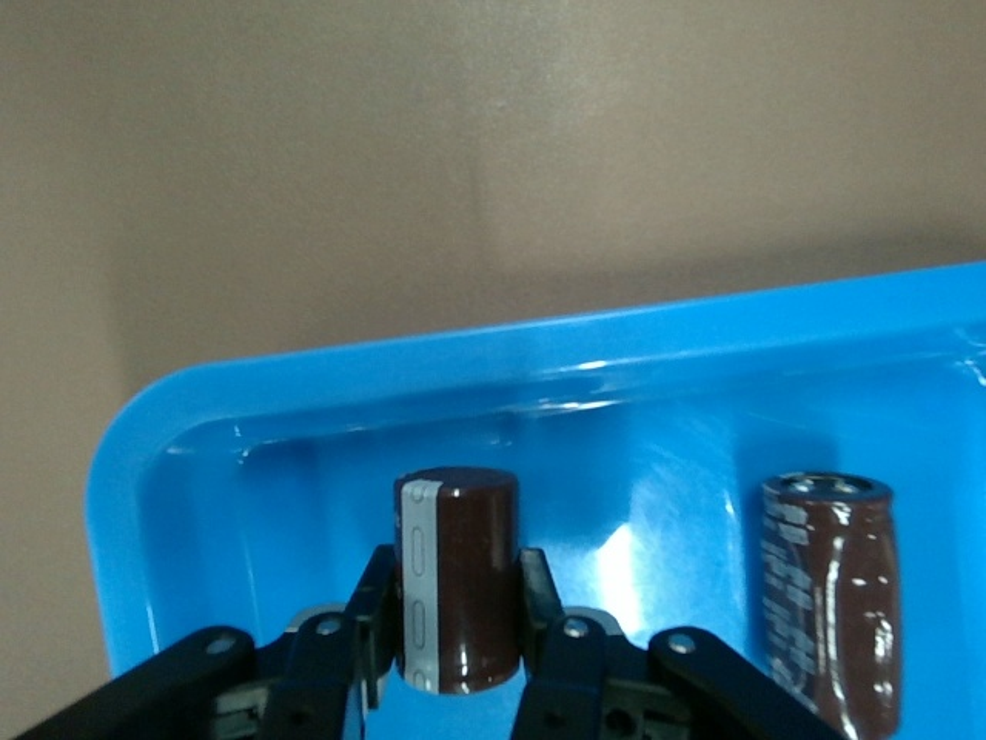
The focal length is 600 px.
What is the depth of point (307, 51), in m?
0.165
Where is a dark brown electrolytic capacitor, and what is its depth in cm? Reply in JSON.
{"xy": [456, 512], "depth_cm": 12.8}
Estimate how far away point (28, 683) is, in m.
0.178
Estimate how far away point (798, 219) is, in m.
0.166
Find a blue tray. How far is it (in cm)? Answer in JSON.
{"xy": [641, 423], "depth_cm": 16.7}
